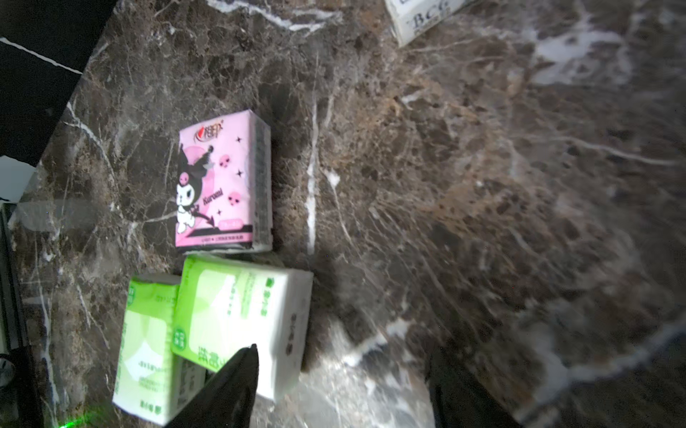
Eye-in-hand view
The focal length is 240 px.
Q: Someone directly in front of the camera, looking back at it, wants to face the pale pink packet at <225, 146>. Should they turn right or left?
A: Right
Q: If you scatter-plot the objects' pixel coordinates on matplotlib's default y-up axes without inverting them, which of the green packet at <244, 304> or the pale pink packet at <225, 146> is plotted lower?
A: The pale pink packet
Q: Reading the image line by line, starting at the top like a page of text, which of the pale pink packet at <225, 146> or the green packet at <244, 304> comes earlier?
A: The pale pink packet
